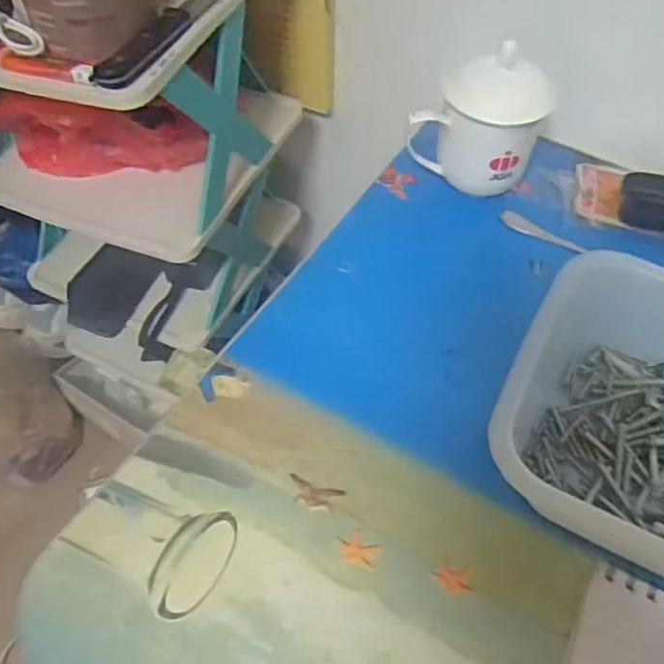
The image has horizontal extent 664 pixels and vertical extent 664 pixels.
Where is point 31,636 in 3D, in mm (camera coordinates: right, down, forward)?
(-161, 164, 348)

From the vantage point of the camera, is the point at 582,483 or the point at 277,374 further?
the point at 277,374

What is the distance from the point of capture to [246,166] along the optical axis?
628 millimetres

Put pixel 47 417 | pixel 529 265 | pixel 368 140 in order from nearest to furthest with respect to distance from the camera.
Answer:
pixel 529 265
pixel 368 140
pixel 47 417

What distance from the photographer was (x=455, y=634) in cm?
35.5

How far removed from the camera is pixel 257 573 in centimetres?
37.0

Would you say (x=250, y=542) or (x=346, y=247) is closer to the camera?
(x=250, y=542)

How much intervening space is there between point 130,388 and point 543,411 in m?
0.678

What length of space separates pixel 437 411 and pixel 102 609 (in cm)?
24.2

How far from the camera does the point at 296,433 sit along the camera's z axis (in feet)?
1.415

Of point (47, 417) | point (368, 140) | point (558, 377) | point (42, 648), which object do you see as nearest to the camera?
point (42, 648)

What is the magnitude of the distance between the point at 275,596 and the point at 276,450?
0.094m

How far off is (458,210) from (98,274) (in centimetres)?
43.4

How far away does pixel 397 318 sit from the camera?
1.654 feet

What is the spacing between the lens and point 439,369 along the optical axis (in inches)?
18.51

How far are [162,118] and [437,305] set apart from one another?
29.6cm

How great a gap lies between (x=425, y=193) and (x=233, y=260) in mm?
230

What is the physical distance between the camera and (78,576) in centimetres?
36.4

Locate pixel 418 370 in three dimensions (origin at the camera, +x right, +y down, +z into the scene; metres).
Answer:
(0.066, 0.029, 0.471)

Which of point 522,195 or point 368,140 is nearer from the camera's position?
point 522,195

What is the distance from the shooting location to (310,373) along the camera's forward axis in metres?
0.464

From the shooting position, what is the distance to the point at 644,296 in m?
0.432

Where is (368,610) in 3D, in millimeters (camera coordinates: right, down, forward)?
(21, 160, 359)
